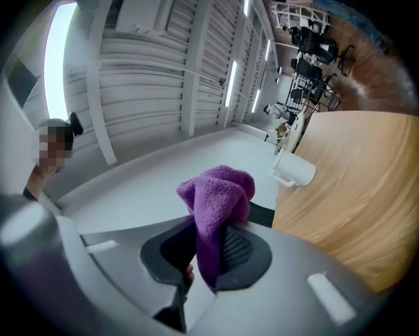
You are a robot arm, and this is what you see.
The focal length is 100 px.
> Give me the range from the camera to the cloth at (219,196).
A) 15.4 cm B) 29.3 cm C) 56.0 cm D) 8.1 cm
D
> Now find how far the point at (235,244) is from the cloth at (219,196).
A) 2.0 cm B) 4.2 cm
B
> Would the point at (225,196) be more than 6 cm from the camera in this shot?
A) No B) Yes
B
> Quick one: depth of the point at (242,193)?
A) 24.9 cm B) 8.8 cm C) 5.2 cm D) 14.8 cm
B
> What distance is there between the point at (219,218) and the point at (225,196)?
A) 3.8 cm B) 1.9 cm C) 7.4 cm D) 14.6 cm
B
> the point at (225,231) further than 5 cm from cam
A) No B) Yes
B
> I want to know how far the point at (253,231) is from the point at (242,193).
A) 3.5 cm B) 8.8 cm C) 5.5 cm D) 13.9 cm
A
